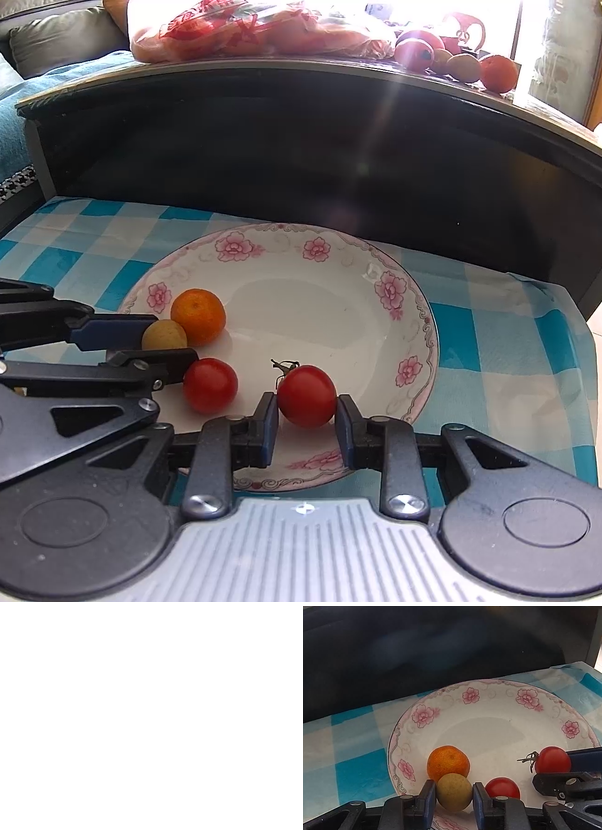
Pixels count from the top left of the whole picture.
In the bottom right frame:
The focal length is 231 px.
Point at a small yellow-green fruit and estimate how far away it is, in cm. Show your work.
Position in the image: (453, 791)
Edges: (453, 773), (455, 812)
Apparent span = sqrt((455 - 453)^2 + (812 - 773)^2) = 39 px
Physical span ≈ 2.5 cm
Distance from the camera = focal length * physical span / apparent span = 231 * 2.5 / 39 = 14.8 cm
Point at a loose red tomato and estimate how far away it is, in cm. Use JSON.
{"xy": [502, 788], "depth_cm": 15.3}
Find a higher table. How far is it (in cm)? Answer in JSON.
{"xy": [425, 634], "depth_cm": 22.6}
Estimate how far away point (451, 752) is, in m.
0.172
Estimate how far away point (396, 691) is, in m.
0.263
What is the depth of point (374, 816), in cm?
9.3
